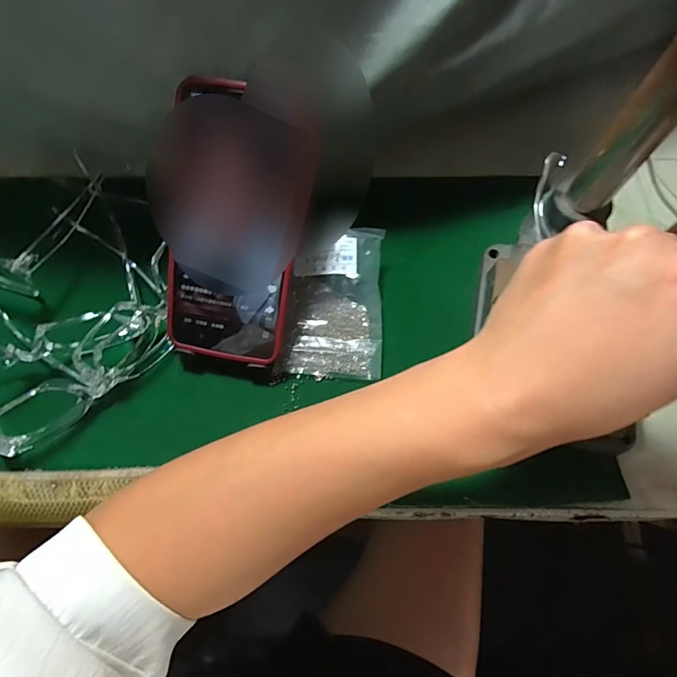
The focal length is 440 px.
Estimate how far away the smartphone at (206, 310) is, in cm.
28.6
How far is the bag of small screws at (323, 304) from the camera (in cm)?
32.4
